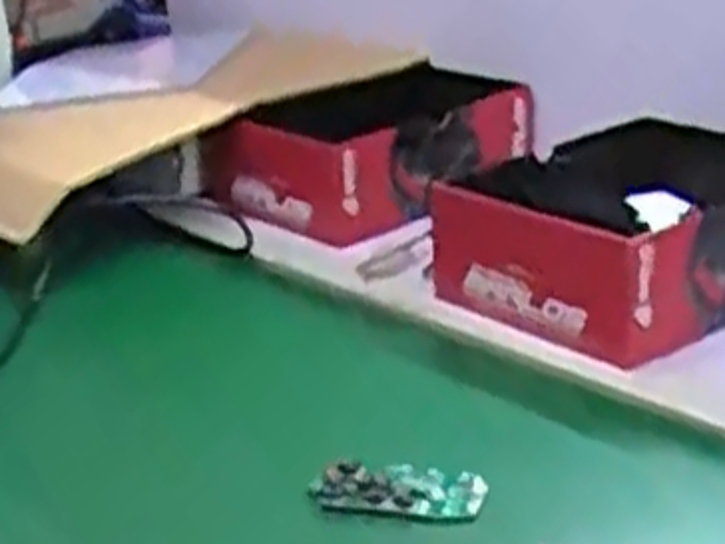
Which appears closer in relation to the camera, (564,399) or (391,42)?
(564,399)

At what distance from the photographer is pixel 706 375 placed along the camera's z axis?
2.806ft

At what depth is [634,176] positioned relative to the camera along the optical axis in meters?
1.06

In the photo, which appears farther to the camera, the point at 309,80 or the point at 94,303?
the point at 309,80

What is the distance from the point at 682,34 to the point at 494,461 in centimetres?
78.9

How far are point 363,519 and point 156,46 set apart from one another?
3.185ft

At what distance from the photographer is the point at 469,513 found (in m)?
0.73

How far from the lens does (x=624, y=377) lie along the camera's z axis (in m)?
0.84

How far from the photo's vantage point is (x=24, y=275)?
1.05 metres

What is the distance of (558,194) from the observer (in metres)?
1.05

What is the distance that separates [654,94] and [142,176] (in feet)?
1.97

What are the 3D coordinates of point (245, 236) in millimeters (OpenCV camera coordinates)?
(-96, -30, 1104)

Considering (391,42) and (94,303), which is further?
(391,42)

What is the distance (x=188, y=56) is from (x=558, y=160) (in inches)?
27.76

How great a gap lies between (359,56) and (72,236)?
1.187 ft

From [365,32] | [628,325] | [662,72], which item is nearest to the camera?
[628,325]

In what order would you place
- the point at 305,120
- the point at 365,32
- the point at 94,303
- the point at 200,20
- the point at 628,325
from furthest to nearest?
the point at 200,20 > the point at 365,32 > the point at 305,120 > the point at 94,303 > the point at 628,325

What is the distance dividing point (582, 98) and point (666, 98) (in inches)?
3.97

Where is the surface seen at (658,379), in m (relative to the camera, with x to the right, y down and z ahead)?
(0.185, 0.067, 0.845)

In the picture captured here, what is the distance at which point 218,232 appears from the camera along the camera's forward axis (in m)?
1.10

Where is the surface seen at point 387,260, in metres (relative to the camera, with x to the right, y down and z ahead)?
(0.020, -0.010, 1.084)

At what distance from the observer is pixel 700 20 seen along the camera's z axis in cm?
143.8

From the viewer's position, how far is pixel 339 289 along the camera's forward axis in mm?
1064
